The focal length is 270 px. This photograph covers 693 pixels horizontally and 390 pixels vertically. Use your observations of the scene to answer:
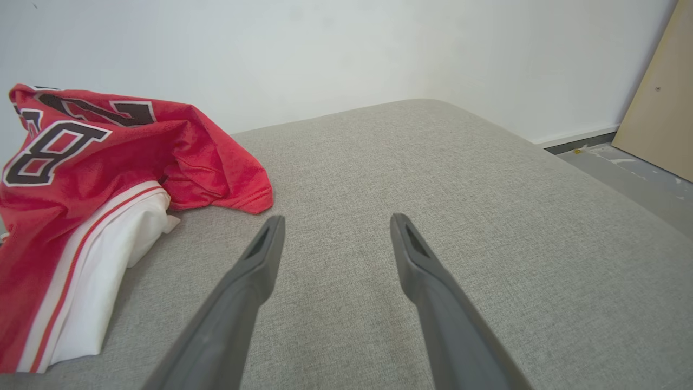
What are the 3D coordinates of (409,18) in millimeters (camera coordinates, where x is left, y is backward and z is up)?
(-131, -548, 417)

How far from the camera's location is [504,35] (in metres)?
0.602

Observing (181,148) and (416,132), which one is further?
(416,132)

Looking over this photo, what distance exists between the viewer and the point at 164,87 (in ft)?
1.727

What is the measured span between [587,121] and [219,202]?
107.3cm

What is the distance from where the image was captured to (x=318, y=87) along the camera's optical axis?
23.21 inches

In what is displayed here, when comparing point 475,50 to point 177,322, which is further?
point 475,50

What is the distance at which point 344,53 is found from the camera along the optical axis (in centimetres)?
56.2

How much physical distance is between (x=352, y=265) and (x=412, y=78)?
1.879 feet

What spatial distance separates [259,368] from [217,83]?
0.577 metres

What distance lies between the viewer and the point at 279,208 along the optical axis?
0.252 m

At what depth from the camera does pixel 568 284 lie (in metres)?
0.178

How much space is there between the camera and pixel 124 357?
0.543ft

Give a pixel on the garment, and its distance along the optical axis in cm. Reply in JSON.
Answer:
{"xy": [80, 162], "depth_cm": 19.2}

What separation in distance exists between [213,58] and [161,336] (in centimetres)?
54.3

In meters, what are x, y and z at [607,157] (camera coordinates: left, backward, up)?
(-0.859, -0.834, 0.191)

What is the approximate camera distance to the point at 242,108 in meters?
0.581

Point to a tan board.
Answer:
[661, 108]

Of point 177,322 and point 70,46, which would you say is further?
point 70,46
